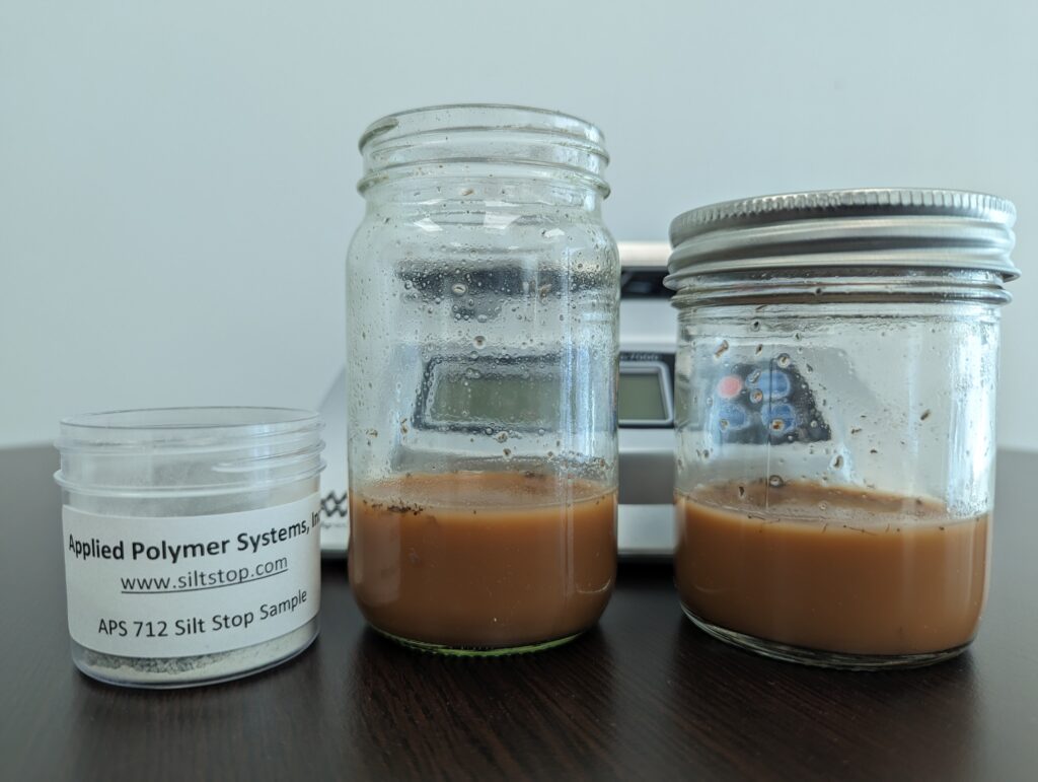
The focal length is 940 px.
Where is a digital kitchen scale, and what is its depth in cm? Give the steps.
Position in the image: (633, 417)
Opposite edges: (324, 519), (673, 382)
Size in pixels = √((673 - 324)² + (519 - 382)²) = 375 px
Actual size ≈ 14.4 cm
Distance from the camera = focal length · actual size / size in pixels = 940 · 14.4 / 375 = 36.1 cm
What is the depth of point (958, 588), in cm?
23.8
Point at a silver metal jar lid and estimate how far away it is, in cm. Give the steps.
Position in the image: (847, 231)
Opposite edges: (673, 237), (1015, 219)
Size in pixels = √((1015 - 673)² + (237 - 219)²) = 342 px
Actual size ≈ 8.4 cm
Distance from the camera = focal length · actual size / size in pixels = 940 · 8.4 / 342 = 23.1 cm
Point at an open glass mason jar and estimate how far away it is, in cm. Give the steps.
Position in the image: (484, 379)
Opposite edges: (479, 653), (484, 104)
Size in pixels = √((484 - 479)² + (653 - 104)²) = 549 px
Actual size ≈ 15.1 cm
Distance from the camera = focal length · actual size / size in pixels = 940 · 15.1 / 549 = 25.9 cm
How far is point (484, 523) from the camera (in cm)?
24.2
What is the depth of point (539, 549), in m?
0.25
